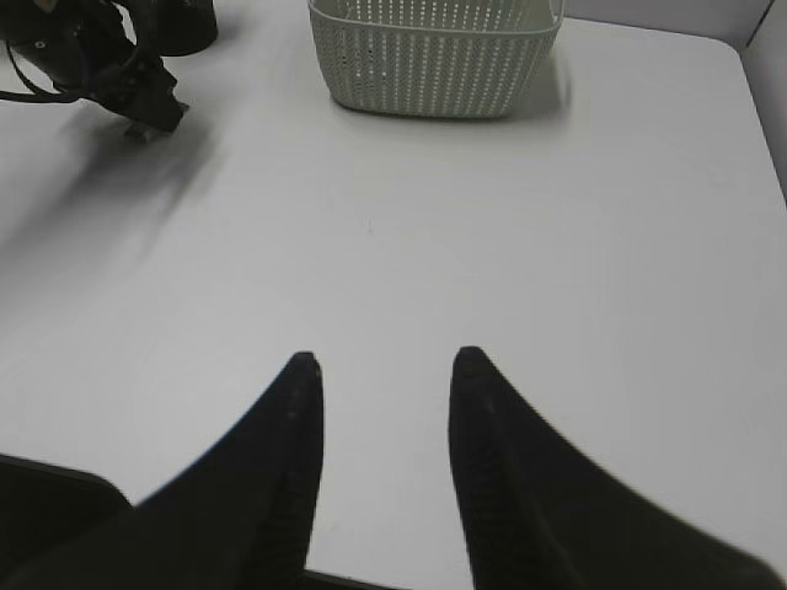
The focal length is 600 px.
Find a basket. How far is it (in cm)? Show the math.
Pixel: (424, 58)
Edges: (319, 59), (542, 59)
Size in the image = 542 - 319 = 223 px
Actual size ~ 18.3 cm
Depth = focal length * actual size / size in the image = 600 * 18.3 / 223 = 49.2 cm
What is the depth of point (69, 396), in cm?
36.2
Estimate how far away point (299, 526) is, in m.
0.094
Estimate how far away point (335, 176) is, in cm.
48.7
